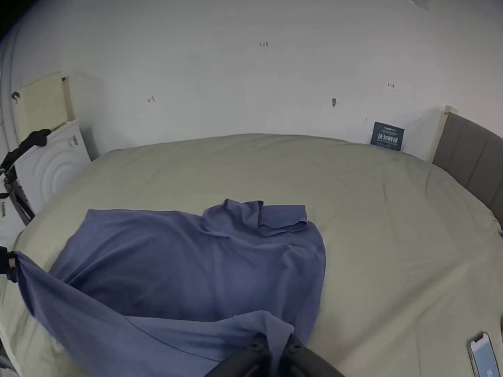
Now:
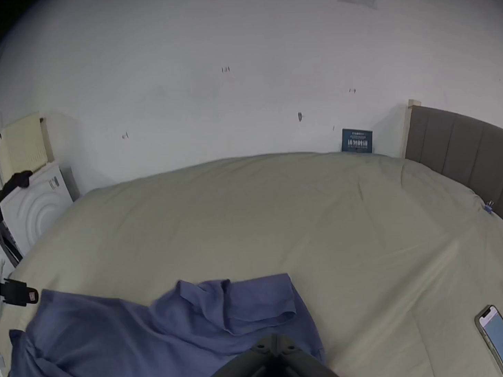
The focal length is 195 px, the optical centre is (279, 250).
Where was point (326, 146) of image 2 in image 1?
[356, 136]
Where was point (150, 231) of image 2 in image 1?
[172, 202]
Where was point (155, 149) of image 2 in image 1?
[181, 116]
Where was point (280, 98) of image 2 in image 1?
[316, 80]
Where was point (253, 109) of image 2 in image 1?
[287, 88]
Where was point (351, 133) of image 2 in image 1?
[383, 128]
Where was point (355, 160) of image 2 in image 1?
[383, 156]
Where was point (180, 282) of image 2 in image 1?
moved
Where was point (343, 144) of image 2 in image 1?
[373, 137]
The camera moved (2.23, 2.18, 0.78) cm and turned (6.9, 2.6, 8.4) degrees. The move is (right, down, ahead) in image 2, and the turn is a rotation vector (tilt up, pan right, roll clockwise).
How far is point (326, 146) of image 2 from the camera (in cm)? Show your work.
Match in image 1: (356, 136)
Lens distortion: too large to triangulate
Depth ≈ 90.2 cm
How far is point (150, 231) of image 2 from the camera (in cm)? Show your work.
Match in image 1: (172, 202)
Lens distortion: too large to triangulate
Depth ≈ 39.5 cm
